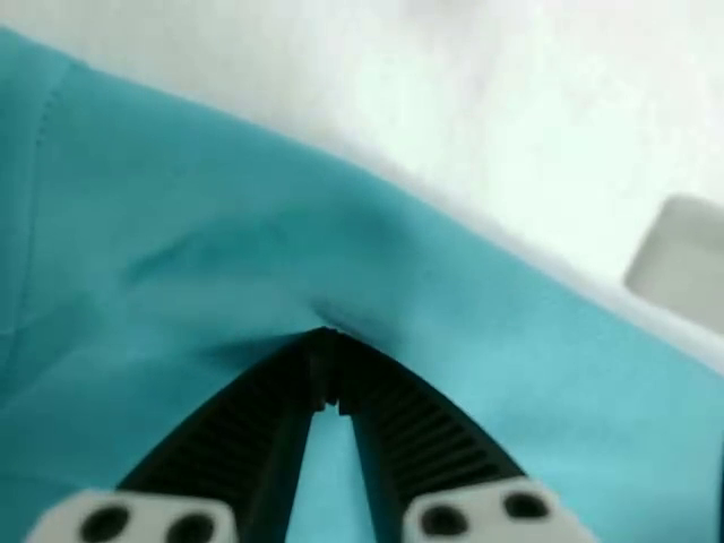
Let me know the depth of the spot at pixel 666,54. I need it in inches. 5.3
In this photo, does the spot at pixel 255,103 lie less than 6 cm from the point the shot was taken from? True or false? False.
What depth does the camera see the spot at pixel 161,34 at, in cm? 12.8
